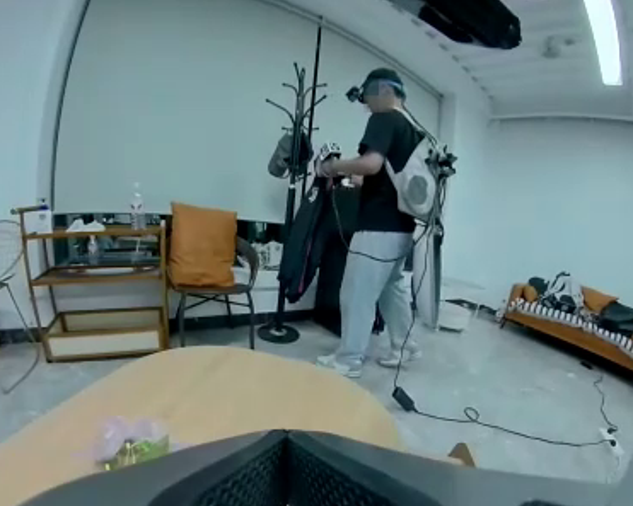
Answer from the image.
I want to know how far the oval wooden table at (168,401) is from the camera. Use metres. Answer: About 0.304 metres.
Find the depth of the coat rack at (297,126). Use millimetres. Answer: The depth is 1568 millimetres.
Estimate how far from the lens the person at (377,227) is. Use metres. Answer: Around 1.206 metres.
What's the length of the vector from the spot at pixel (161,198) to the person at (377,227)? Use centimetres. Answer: About 133.2 centimetres, straight-line.
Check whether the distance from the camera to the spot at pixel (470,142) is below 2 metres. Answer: Nope.
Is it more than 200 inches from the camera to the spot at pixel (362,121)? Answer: Nope.
